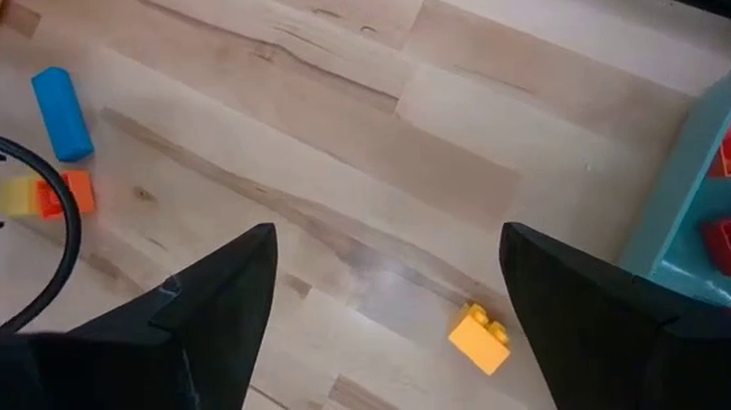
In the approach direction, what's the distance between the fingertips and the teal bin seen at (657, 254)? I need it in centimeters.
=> 7
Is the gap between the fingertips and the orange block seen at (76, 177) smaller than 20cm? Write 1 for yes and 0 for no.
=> 0
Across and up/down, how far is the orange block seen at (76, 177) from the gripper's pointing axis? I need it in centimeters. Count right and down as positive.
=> [-23, 6]
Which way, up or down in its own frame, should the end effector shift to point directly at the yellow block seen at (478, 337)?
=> down
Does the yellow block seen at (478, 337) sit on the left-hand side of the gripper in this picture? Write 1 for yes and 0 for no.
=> 0
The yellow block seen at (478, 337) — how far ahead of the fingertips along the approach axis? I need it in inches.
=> 4
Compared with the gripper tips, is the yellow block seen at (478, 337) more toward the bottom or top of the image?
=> bottom
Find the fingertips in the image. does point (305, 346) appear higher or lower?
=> lower
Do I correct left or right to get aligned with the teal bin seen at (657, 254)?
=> right
